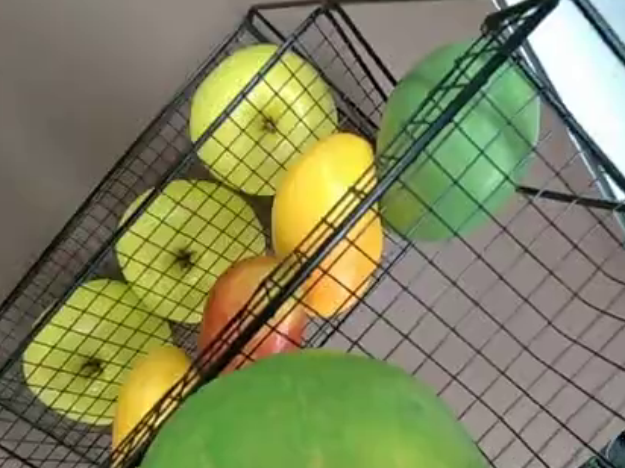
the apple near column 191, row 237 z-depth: 429 millimetres.
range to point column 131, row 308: 451 millimetres.
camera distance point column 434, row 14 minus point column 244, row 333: 369 millimetres.
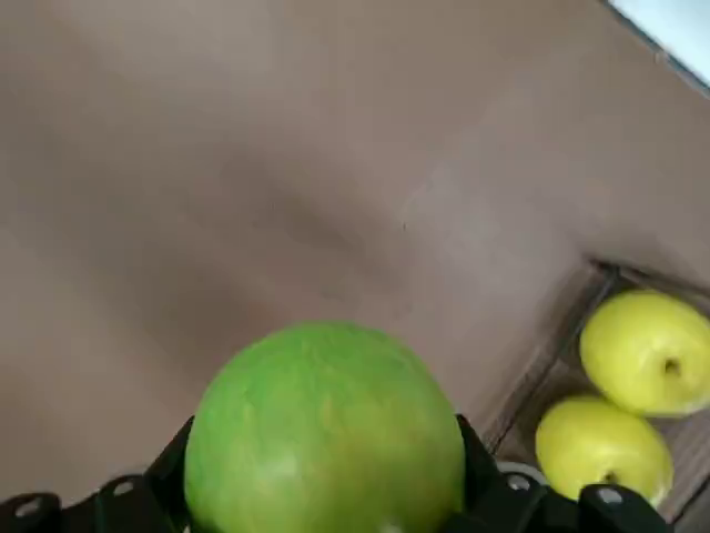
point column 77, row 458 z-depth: 568 millimetres.
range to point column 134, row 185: 523 millimetres.
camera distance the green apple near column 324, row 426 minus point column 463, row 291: -383 millimetres.
